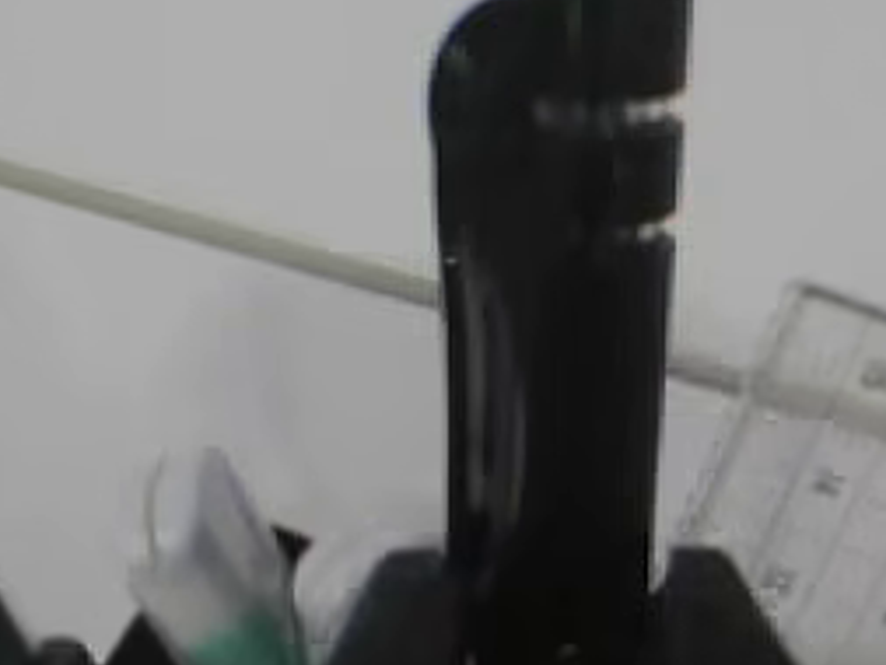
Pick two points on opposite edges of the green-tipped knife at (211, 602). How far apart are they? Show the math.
Real size ≈ 1.4 cm
Endpoints: (158, 636), (286, 557)
Apparent size = √((286 - 158)² + (636 - 557)²) = 150 px
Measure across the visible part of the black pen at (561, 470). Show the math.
Real size ≈ 1.4 cm
Endpoints: (445, 463), (655, 477)
Apparent size = √((655 - 445)² + (477 - 463)²) = 210 px
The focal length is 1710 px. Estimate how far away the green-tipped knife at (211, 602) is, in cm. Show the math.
Distance = focal length · real size / apparent size = 1710 · 1.4 / 150 = 16.0 cm
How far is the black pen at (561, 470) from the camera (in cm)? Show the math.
Distance = focal length · real size / apparent size = 1710 · 1.4 / 210 = 11.4 cm
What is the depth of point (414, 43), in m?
0.338
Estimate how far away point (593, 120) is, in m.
0.106
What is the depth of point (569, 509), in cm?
11.2
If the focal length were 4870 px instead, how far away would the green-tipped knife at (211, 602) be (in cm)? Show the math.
Distance = focal length · real size / apparent size = 4870 · 1.4 / 150 = 45.5 cm
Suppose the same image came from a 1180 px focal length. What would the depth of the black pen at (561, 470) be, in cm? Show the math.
Distance = focal length · real size / apparent size = 1180 · 1.4 / 210 = 7.9 cm
